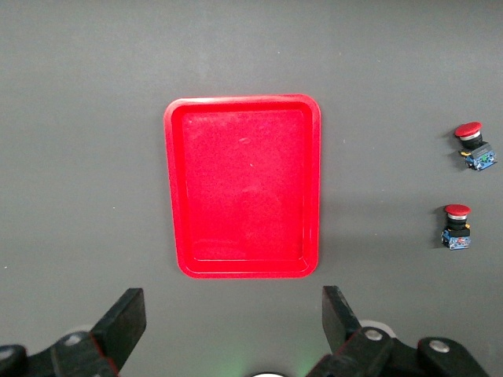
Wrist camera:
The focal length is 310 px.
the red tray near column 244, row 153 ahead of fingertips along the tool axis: 39.8 centimeters
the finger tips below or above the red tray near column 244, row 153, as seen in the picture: below
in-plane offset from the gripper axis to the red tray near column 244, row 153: left: 0.8 centimeters; up: 9.7 centimeters
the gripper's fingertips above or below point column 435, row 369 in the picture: above
